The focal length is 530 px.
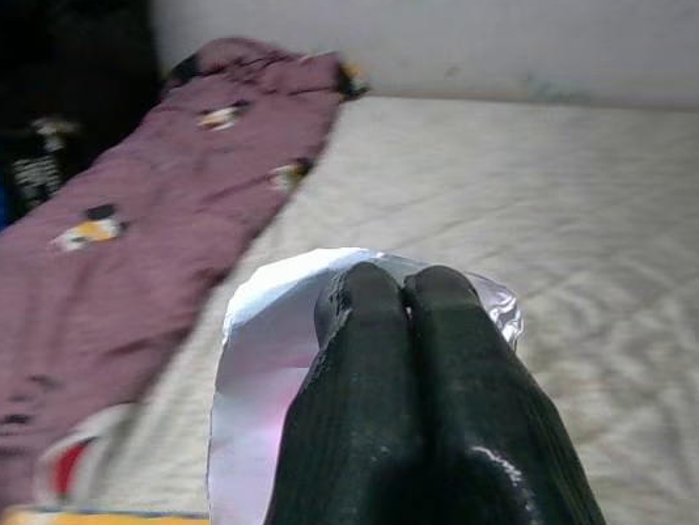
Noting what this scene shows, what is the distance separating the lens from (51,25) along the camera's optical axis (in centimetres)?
105.7

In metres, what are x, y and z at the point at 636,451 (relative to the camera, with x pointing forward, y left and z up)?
(0.493, -0.269, -0.177)

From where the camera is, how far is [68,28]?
3.526 ft

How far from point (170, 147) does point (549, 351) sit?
0.79 m

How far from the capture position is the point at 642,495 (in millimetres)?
458

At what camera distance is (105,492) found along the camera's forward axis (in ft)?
1.60

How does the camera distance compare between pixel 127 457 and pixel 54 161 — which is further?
pixel 54 161

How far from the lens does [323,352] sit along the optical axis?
73 mm

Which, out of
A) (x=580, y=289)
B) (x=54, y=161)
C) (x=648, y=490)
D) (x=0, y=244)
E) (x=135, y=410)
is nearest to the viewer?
(x=648, y=490)

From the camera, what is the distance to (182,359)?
2.026 feet

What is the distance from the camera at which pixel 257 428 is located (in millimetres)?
110

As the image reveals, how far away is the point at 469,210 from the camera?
0.86m

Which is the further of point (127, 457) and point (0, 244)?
point (0, 244)

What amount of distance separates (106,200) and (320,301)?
90.6 centimetres

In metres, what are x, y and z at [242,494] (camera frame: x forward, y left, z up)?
(0.110, 0.022, -0.048)

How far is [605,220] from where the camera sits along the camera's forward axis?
0.83m

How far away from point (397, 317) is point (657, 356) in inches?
24.36

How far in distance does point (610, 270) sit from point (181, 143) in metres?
0.80

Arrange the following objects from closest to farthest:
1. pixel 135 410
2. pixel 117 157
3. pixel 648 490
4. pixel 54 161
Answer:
pixel 648 490
pixel 135 410
pixel 117 157
pixel 54 161

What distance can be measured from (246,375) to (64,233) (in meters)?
0.84

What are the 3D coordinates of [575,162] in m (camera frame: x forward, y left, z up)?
(0.984, -0.421, 0.186)

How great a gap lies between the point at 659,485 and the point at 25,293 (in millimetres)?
756

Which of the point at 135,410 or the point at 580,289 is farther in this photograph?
the point at 580,289
